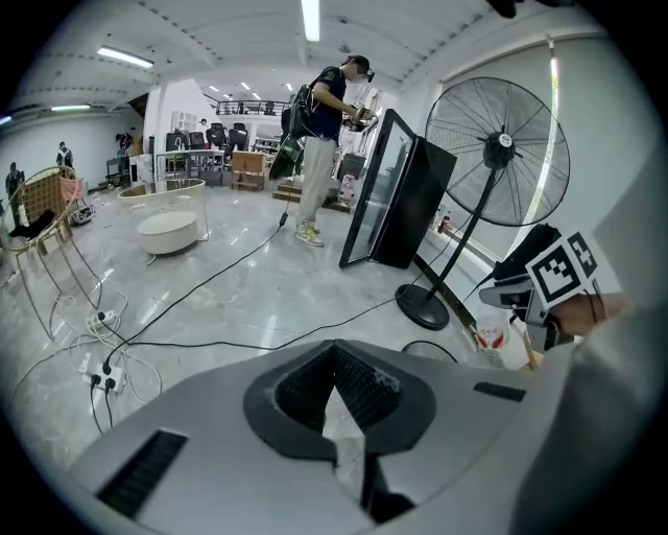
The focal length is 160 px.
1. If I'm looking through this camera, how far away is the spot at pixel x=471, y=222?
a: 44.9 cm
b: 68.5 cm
b: 68.5 cm
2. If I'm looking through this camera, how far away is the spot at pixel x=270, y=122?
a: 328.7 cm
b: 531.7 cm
a: 328.7 cm
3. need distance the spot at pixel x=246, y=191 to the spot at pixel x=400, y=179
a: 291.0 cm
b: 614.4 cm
a: 291.0 cm
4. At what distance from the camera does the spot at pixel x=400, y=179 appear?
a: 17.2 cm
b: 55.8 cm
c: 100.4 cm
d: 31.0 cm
c: 100.4 cm
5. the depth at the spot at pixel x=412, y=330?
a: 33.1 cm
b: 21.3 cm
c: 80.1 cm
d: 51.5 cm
c: 80.1 cm
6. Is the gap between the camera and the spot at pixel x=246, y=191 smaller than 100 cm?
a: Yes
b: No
b: No
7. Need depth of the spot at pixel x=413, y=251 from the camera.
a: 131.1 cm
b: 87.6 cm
a: 131.1 cm
